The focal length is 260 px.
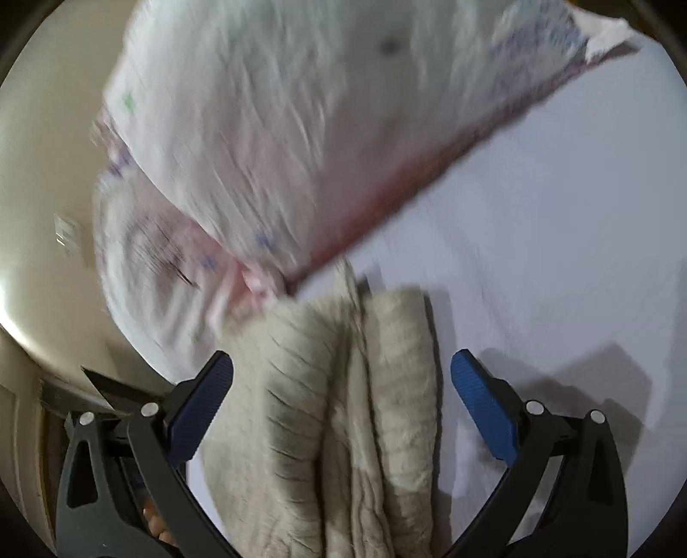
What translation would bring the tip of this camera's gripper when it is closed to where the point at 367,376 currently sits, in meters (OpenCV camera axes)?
(0.012, 0.015, 0.006)

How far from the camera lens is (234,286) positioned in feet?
1.001

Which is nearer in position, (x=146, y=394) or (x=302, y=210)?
(x=302, y=210)

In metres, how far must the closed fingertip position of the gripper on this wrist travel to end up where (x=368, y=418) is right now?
0.037

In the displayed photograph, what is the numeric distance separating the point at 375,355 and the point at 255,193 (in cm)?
14.2

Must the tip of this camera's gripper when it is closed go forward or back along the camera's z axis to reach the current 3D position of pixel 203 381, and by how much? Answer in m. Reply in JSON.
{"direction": "back", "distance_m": 0.048}

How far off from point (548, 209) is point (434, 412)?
121mm

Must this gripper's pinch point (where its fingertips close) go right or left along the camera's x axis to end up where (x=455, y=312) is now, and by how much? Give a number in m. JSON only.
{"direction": "right", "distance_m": 0.061}

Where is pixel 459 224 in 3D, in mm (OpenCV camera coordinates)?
(72, -34, 149)

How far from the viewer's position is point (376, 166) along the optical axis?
165mm

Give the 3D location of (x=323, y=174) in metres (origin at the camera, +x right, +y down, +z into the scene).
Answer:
(-0.013, -0.070, 0.166)

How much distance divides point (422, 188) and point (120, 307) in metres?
0.507

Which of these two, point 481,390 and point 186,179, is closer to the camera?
point 481,390

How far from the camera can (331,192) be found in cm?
17.9

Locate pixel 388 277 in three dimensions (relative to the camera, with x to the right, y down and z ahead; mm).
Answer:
(32, -2, 185)

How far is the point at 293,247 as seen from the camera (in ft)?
0.744

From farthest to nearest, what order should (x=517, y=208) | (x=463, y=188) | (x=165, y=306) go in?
(x=165, y=306) > (x=463, y=188) > (x=517, y=208)

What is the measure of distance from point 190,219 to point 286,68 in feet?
0.759

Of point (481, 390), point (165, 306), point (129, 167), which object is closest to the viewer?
point (481, 390)

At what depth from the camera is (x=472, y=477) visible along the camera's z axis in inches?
3.66

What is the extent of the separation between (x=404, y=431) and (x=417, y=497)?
1.46 inches

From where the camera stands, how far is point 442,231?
15.9cm

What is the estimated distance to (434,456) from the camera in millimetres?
114

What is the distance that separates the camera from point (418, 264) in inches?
6.58

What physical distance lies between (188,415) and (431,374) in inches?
4.43

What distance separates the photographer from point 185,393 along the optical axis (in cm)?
7.3

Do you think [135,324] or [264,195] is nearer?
[264,195]
